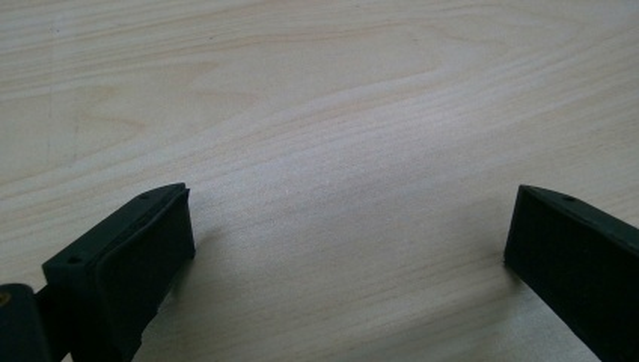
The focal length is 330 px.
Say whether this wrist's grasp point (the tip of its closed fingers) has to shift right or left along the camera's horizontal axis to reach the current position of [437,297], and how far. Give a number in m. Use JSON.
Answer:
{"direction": "right", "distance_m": 0.024}

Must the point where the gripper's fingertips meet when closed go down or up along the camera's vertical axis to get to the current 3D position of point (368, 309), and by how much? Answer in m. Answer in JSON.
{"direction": "down", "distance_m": 0.029}

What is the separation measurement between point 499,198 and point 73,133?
0.151 meters

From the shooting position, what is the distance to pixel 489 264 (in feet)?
0.318

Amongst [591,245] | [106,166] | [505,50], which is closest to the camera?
[591,245]

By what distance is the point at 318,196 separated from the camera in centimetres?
10.7

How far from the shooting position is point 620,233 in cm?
6.1

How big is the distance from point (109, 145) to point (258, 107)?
0.055 meters

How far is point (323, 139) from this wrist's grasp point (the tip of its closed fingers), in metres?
0.024

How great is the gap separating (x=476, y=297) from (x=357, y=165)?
54 mm

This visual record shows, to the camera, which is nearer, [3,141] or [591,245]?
[591,245]

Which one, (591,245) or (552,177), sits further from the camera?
(552,177)

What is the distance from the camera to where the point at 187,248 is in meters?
0.091

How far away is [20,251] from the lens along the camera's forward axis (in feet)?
0.327

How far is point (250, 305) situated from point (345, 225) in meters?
0.036

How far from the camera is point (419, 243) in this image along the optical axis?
100 millimetres

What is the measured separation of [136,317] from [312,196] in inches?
2.31

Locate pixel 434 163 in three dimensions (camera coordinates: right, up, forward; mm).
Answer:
(39, 6, 112)

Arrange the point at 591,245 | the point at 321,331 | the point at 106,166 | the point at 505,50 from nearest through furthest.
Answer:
1. the point at 591,245
2. the point at 321,331
3. the point at 106,166
4. the point at 505,50

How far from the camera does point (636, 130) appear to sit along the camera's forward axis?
117 millimetres

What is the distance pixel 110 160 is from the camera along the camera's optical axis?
113 mm

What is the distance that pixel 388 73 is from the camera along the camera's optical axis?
130 millimetres

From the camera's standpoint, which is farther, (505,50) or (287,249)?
(505,50)

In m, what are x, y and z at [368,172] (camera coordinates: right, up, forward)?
(0.016, 0.003, 0.111)

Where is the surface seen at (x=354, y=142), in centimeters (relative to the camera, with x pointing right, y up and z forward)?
(1.2, 1.4, 11.6)

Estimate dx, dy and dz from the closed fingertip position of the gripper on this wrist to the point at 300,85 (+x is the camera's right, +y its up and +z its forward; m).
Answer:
(-0.017, 0.045, 0.014)

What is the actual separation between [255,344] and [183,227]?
0.123 ft
